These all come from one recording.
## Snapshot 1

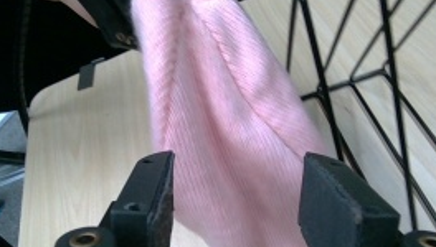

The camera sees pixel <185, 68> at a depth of 5.3 inches.
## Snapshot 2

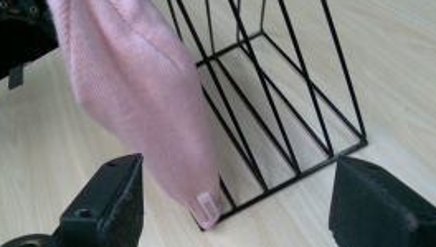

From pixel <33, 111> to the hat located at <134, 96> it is 11.9 inches.
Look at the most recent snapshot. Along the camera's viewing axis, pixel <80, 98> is 7.9 inches out.
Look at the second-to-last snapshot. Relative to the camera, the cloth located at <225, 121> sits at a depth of 5.6 inches.
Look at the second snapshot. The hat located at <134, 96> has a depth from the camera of 8.4 inches.
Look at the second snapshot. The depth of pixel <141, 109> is 8.5 inches.
